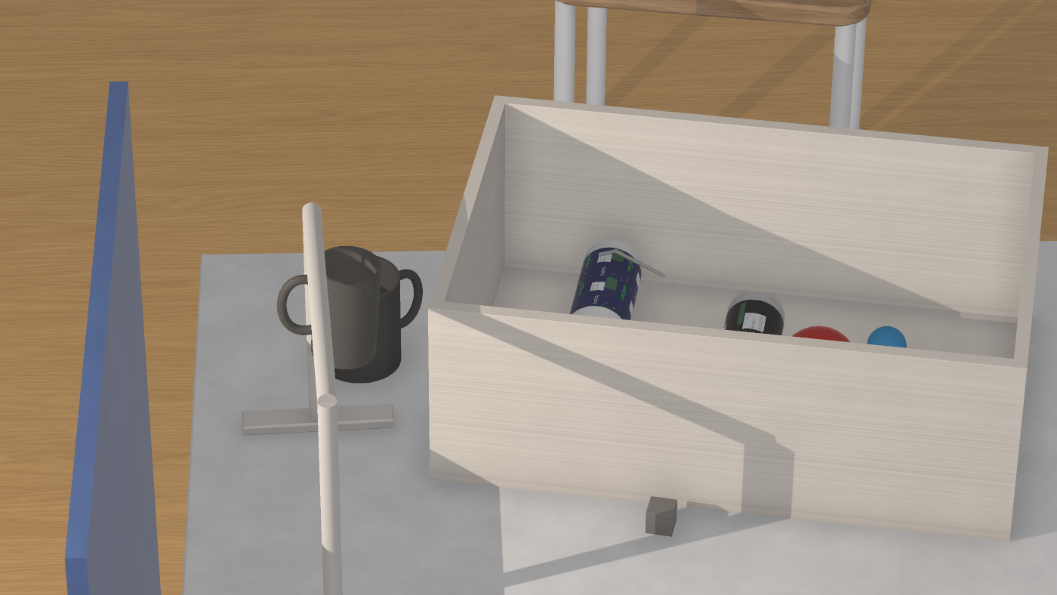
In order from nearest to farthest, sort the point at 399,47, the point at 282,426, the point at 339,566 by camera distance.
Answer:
the point at 339,566 → the point at 282,426 → the point at 399,47

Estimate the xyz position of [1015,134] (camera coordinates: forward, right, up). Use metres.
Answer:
(5.771, 0.723, 0.242)

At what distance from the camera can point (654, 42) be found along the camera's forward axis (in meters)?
5.973

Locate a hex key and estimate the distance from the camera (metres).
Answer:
(633,260), 4.227 metres

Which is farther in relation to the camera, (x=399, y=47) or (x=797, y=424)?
(x=399, y=47)

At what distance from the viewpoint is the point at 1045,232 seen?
18.259 ft

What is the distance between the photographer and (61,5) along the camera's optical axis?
605.1 centimetres

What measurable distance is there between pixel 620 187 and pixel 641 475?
0.404 m

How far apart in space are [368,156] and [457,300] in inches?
68.15

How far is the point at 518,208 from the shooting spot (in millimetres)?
4289

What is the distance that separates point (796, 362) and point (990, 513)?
26.3cm

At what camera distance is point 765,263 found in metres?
4.278

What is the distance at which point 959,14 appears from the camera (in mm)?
6045

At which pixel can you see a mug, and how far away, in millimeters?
(345, 304), 3893 millimeters

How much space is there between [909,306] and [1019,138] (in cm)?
153.4

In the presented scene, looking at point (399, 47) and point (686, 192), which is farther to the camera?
point (399, 47)

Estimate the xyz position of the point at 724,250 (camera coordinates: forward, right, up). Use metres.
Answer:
(4.277, 0.216, 0.052)

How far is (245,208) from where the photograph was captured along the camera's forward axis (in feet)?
18.376

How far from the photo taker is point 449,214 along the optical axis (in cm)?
559.2
